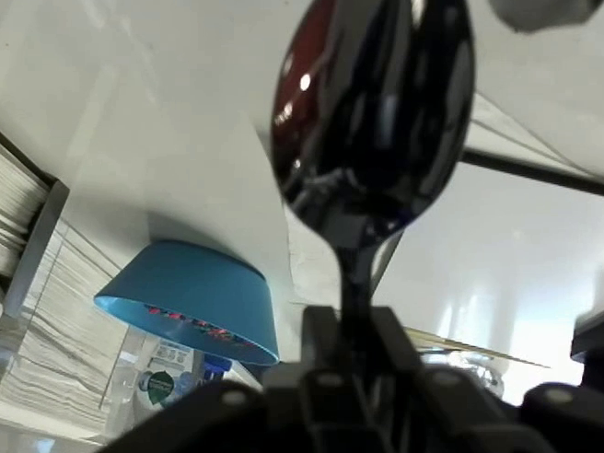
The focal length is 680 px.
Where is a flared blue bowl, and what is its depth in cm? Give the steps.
Position in the image: (204, 285)
Edges: (123, 270), (273, 324)
Apparent size = sqrt((273 - 123)^2 + (324 - 270)^2) = 159 px
Real size ≈ 13.4 cm
Depth = focal length * real size / apparent size = 680 * 13.4 / 159 = 57.3 cm
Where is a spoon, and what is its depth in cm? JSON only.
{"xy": [374, 91], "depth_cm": 13.9}
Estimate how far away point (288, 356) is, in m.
0.803
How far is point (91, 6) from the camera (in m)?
0.289
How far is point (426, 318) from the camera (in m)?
0.535
